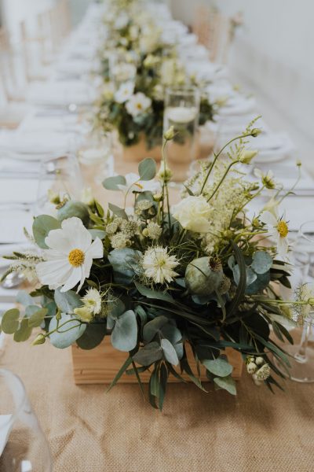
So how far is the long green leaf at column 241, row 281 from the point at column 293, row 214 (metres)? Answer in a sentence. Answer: The distance of the long green leaf at column 241, row 281 from the point at column 293, row 214 is about 0.625m.
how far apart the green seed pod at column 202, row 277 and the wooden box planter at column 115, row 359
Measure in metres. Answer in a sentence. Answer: The Euclidean distance from the green seed pod at column 202, row 277 to the wooden box planter at column 115, row 359 measures 0.225m.
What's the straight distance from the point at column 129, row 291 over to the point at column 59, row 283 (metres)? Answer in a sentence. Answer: The distance of the point at column 129, row 291 from the point at column 59, row 283 is about 0.117m.
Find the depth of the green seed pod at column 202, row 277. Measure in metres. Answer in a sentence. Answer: The distance from the camera to the green seed pod at column 202, row 277 is 0.931m.
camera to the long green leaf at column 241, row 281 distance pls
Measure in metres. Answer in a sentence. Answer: Relative to the camera, the long green leaf at column 241, row 281 sits at a depth of 0.947m.
